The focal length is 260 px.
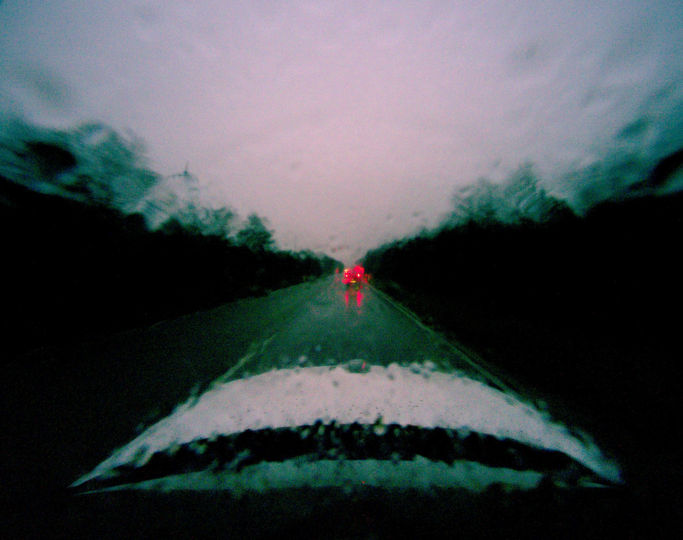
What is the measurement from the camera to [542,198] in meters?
18.5

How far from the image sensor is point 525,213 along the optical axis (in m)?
19.5

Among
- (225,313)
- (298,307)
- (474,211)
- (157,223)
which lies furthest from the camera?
(474,211)

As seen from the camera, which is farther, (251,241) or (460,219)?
(251,241)

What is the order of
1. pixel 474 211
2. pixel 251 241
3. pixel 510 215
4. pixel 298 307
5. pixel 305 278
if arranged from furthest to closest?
pixel 305 278 > pixel 251 241 > pixel 474 211 > pixel 510 215 > pixel 298 307

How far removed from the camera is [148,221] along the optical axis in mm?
13650

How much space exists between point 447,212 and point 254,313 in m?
16.2

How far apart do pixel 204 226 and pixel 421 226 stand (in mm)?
22664

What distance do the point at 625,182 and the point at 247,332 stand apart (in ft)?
40.5

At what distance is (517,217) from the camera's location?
17926 millimetres

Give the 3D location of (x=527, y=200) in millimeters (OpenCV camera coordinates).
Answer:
(13787, -5107, 19491)

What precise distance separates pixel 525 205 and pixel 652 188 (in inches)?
488

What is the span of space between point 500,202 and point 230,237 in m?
21.6

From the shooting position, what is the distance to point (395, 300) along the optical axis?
13154mm

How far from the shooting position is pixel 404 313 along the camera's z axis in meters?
9.17

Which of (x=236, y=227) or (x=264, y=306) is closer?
(x=264, y=306)

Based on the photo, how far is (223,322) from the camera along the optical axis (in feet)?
25.6

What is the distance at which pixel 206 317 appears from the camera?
8.43m

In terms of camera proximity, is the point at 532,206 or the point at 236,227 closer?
the point at 532,206

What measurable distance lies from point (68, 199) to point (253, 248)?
21958 mm

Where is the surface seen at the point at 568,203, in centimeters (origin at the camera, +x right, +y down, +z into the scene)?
(998, -286, 1146)

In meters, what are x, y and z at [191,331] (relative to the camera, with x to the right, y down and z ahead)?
(-3.93, 1.58, 6.50)

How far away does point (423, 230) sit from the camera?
29.7m
